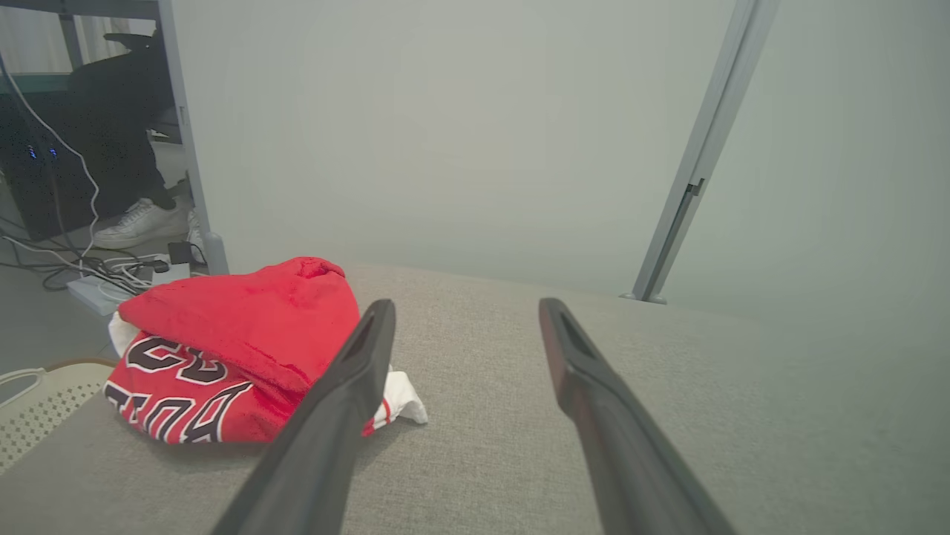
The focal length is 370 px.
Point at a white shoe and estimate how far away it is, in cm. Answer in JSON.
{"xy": [150, 221], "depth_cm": 128.3}
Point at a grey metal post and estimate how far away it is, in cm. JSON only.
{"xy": [687, 184], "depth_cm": 70.6}
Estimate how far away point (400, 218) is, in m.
0.776
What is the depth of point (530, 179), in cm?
71.9
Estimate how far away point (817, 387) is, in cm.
36.1
